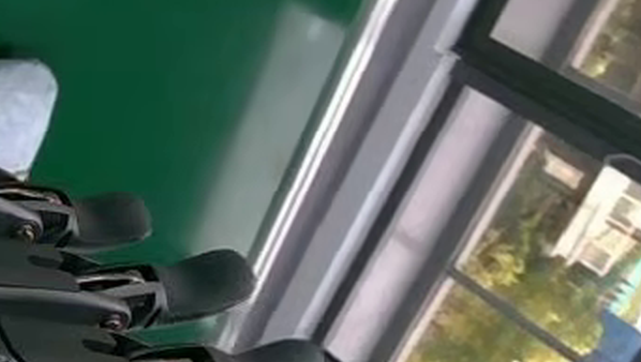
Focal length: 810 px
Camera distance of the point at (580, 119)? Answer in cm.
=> about 261.2 centimetres
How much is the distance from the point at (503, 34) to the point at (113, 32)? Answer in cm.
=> about 237.5 centimetres
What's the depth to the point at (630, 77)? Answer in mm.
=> about 2614 millimetres
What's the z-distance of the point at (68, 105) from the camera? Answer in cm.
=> about 53.8 centimetres
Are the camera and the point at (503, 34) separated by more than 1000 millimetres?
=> yes
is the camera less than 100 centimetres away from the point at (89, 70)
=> yes
